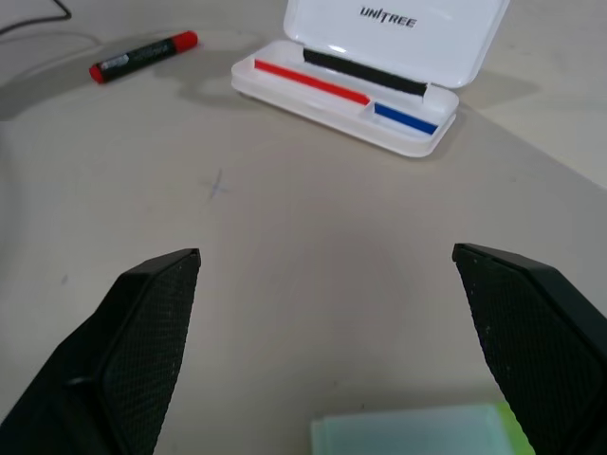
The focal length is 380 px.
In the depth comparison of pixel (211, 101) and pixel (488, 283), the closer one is pixel (488, 283).
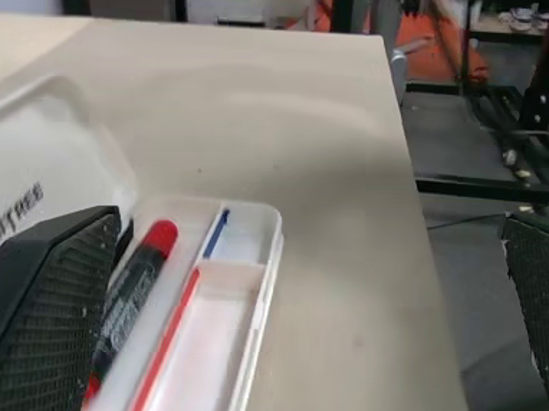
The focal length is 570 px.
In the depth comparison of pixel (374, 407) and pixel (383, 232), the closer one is pixel (374, 407).
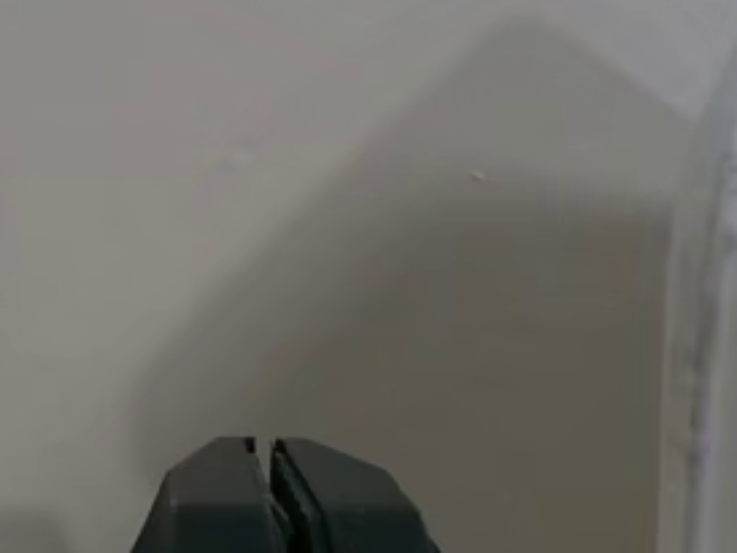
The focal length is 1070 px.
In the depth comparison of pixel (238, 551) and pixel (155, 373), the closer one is pixel (238, 551).
